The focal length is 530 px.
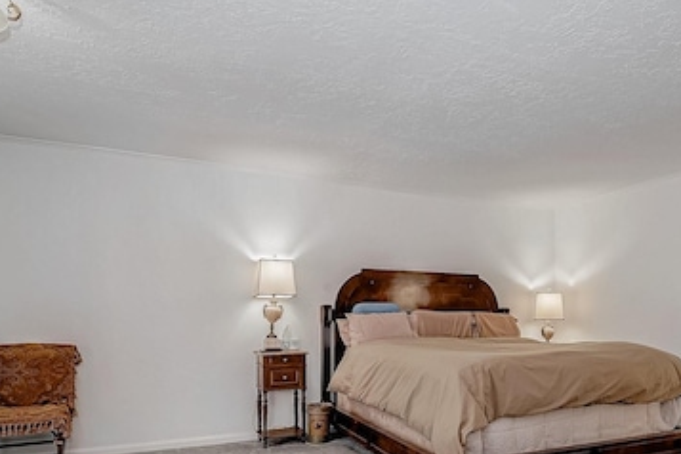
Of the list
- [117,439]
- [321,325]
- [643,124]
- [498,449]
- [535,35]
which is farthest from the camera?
[321,325]

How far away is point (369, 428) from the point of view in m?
3.97

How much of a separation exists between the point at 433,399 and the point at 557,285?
12.6 feet

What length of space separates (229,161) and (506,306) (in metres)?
3.51

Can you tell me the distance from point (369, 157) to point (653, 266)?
3.06 metres

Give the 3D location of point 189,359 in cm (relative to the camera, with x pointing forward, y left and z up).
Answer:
(476, 131, -119)

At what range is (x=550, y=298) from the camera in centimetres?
581

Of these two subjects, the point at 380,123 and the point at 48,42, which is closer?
the point at 48,42

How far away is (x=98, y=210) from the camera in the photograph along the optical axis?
469 cm

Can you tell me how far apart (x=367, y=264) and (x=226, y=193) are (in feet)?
5.09

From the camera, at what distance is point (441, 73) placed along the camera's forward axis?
298 cm

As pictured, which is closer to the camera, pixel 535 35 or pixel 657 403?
pixel 535 35

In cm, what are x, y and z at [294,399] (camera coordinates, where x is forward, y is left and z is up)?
(499, 42, -166)

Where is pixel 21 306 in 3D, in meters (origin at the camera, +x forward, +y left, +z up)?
(4.40, 2.46, -0.65)

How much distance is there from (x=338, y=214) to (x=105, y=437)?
2.85 m

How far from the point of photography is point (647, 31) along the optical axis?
2.43 metres

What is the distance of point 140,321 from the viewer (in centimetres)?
467

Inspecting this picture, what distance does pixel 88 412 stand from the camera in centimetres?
441

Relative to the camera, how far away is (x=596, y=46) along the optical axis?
2.60m

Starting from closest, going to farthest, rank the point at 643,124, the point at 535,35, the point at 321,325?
the point at 535,35 < the point at 643,124 < the point at 321,325

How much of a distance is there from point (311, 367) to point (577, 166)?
316 cm

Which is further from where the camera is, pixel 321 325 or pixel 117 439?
pixel 321 325

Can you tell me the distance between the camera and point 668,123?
359cm
